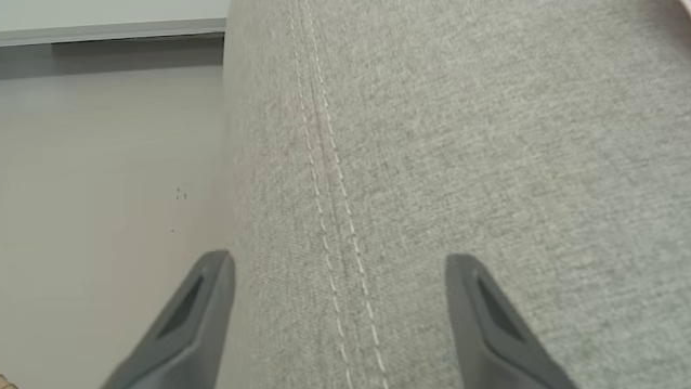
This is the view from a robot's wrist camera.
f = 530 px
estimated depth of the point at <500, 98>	150 mm.
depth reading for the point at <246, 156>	204 mm.
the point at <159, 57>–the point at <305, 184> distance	691 mm.
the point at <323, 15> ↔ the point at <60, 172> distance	509 mm.
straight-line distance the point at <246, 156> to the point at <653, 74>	135 mm.
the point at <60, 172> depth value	601 mm.
